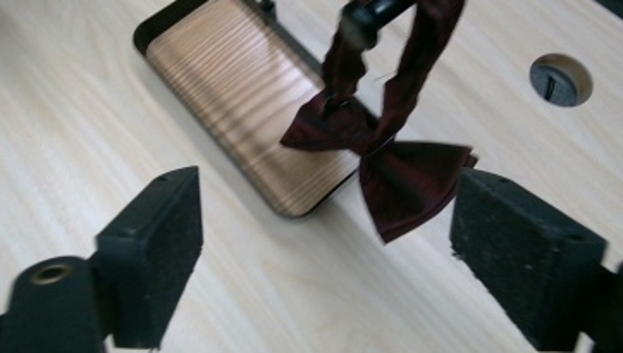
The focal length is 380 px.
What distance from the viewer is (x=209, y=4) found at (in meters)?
0.314

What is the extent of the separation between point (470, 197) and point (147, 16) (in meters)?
0.329

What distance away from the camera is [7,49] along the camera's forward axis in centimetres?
31.2

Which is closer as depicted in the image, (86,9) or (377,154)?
(377,154)

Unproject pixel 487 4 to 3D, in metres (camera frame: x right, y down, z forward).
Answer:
(0.155, -0.152, 0.332)

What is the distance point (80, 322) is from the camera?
52 mm

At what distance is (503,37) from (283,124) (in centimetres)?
20.5

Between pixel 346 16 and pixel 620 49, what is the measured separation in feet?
1.117

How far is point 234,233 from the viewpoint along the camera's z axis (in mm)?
271

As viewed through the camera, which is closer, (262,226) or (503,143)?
(262,226)

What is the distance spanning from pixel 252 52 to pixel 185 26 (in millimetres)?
64

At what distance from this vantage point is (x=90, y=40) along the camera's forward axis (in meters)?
0.314

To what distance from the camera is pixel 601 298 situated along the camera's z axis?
2.72 inches

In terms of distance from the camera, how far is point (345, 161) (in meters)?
0.280

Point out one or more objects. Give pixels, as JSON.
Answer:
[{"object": "dark red bow tie", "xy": [398, 162]}]

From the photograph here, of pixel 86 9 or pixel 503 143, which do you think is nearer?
pixel 503 143

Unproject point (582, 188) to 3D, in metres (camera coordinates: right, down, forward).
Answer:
(0.201, 0.009, 0.287)

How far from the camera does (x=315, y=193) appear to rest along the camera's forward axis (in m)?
0.272
